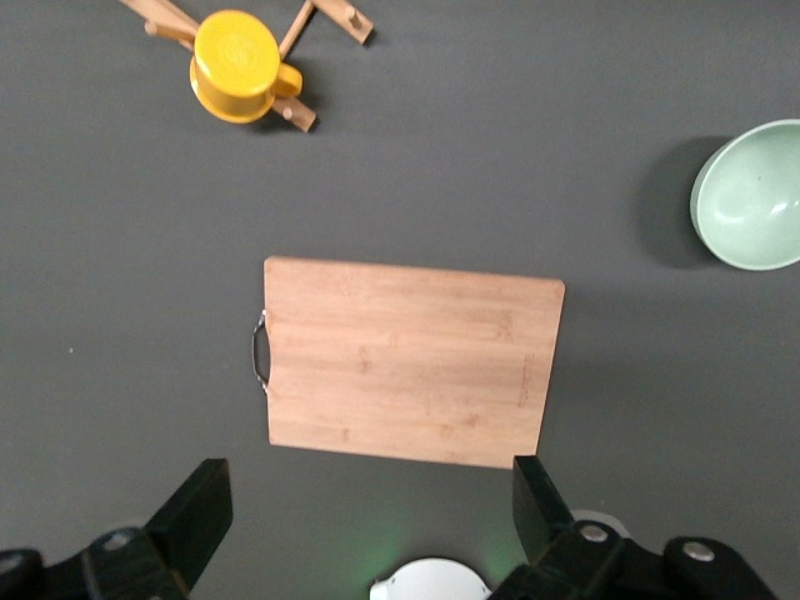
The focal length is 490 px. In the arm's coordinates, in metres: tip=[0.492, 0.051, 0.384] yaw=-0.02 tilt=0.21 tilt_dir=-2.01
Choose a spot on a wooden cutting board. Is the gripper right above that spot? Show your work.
Wooden cutting board: pixel (398, 361)
Where the gripper would land: (424, 263)
Error right in the image ≈ -0.031 m
Error up in the image ≈ -0.114 m
Image right, in the arm's axes = (cos(yaw), sin(yaw)) = (cos(-0.02), sin(-0.02)) = (1.000, -0.020)
Image up, in the arm's axes = (-sin(yaw), cos(yaw)) = (0.020, 1.000)
Move = error right × image right + error up × image up = -0.031 × (1.000, -0.020) + (-0.114) × (0.020, 1.000) = (-0.033, -0.113) m
Goal = tip + move = (0.492, 0.051) + (-0.033, -0.113) = (0.459, -0.062) m
Length of the move = √((-0.033)² + (-0.113)²) = 0.118 m
Lined up (within 0.02 m)? 0.118 ≥ 0.02, so no
